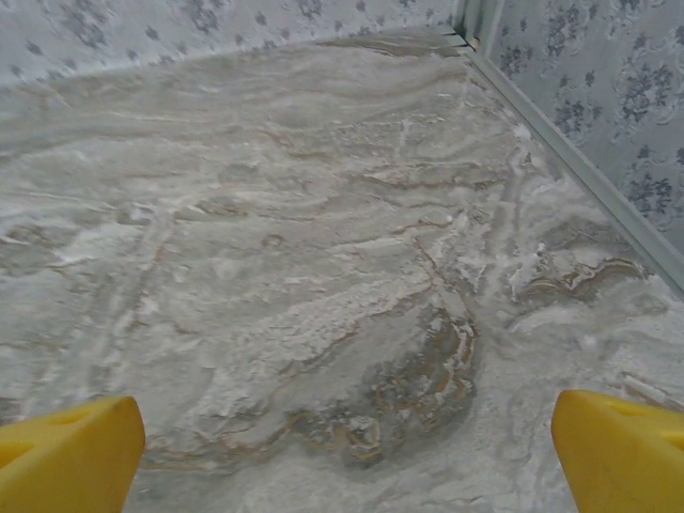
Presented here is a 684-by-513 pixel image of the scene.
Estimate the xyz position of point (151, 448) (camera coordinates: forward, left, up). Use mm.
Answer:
(204, 95, -94)

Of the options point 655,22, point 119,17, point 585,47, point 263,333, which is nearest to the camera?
point 263,333

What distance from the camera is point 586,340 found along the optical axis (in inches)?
9.35

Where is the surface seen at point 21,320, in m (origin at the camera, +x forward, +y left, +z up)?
(0.248, 0.193, -0.038)

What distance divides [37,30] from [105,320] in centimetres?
34.8

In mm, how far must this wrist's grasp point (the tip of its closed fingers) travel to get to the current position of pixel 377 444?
126

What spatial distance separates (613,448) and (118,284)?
10.60 inches

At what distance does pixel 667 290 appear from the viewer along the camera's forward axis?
0.257 metres

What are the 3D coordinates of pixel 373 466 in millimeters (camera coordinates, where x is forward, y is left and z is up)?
(199, -14, -100)

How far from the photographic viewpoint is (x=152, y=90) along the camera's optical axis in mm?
399

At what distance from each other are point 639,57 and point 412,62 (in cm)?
19.7

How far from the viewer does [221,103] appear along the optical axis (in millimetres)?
385

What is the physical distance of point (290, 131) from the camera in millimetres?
358

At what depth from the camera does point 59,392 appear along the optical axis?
8.71 inches

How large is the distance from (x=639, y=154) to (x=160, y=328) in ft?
1.301

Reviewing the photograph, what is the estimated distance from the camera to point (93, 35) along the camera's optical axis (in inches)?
16.75

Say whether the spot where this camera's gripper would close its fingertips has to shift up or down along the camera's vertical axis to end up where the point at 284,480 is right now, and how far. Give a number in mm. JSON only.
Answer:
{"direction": "down", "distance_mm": 70}

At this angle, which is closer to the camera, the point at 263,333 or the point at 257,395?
the point at 257,395

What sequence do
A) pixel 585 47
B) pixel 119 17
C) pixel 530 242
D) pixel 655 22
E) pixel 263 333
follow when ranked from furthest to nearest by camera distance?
1. pixel 119 17
2. pixel 585 47
3. pixel 655 22
4. pixel 530 242
5. pixel 263 333

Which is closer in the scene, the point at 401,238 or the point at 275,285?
the point at 275,285

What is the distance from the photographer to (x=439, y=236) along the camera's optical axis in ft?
0.935

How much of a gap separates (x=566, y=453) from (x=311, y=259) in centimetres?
20.1

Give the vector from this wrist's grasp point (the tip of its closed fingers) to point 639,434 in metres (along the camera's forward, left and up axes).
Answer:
(-0.023, -0.049, 0.005)

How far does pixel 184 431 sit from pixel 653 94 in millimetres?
410

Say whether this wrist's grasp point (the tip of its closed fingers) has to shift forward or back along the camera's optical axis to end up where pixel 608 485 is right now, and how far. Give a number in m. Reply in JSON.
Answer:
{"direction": "back", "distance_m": 0.017}

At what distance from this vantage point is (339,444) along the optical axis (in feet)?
0.673

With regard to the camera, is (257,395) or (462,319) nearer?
(257,395)
